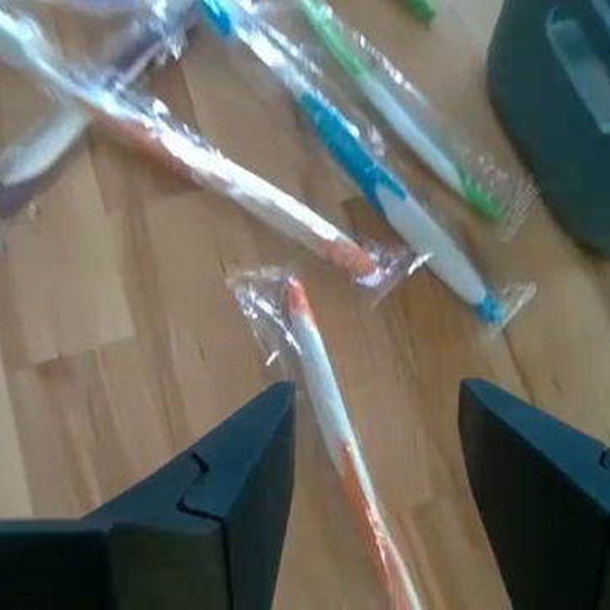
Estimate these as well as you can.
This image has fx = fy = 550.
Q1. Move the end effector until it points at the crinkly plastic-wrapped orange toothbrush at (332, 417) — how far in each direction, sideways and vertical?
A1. Go 1.2 cm left and 5.0 cm down.

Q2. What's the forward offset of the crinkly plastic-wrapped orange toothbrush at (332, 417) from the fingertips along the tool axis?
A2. Around 7.3 cm to go.

